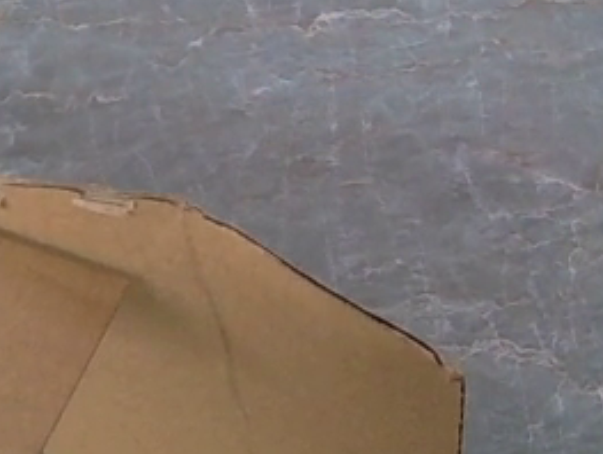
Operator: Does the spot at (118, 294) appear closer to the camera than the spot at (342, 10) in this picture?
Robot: Yes
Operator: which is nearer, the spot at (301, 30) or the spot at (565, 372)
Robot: I'd say the spot at (565, 372).
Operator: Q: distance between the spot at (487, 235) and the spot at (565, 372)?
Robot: About 2.1in, straight-line.
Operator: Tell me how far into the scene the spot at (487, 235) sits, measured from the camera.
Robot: Roughly 12.0in.
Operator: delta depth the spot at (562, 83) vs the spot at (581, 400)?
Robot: 2.3in behind.
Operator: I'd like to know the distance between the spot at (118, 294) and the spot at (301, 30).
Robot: I'd say 8.9in.
